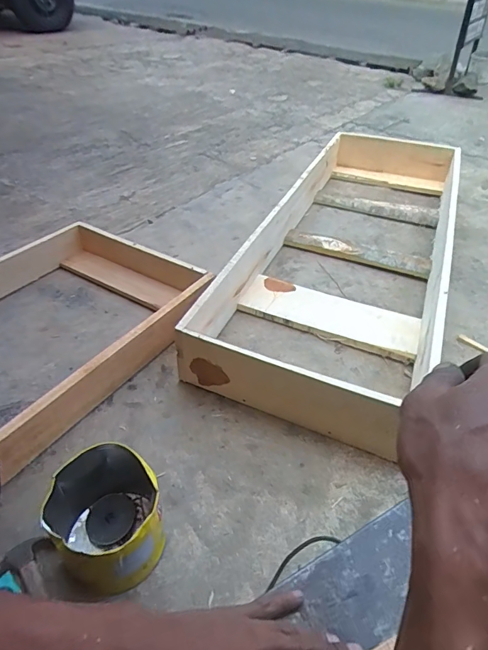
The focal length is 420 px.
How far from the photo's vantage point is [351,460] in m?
0.766

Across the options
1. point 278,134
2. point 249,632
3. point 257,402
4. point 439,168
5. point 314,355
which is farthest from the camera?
point 278,134

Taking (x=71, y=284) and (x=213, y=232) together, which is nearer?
(x=71, y=284)

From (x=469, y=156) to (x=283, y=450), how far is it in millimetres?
1737

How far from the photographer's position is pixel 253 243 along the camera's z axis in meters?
1.045

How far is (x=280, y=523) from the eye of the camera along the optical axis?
678 mm

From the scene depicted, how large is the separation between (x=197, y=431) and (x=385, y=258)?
76.1 centimetres

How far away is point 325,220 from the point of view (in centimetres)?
145.1

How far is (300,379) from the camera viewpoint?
742mm

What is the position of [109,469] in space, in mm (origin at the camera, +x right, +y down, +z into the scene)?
(-208, 223, 641)

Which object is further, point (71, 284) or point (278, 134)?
point (278, 134)

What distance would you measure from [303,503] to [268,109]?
213.6 cm

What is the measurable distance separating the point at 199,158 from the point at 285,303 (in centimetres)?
100.9

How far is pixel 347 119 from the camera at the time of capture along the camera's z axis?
2267mm

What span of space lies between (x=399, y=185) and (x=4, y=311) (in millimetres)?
1404

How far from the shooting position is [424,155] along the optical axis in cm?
152.8

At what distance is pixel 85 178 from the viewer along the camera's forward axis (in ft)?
5.044

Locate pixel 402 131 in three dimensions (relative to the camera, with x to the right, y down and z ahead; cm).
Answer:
(80.6, -98.4, 210.8)

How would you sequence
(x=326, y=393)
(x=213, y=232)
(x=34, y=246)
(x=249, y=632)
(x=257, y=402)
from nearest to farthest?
(x=249, y=632), (x=326, y=393), (x=257, y=402), (x=34, y=246), (x=213, y=232)

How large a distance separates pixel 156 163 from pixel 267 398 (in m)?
1.237

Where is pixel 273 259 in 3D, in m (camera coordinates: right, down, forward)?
(0.086, -0.192, 1.222)

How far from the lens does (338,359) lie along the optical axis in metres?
0.962

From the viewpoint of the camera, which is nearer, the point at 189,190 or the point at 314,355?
the point at 314,355
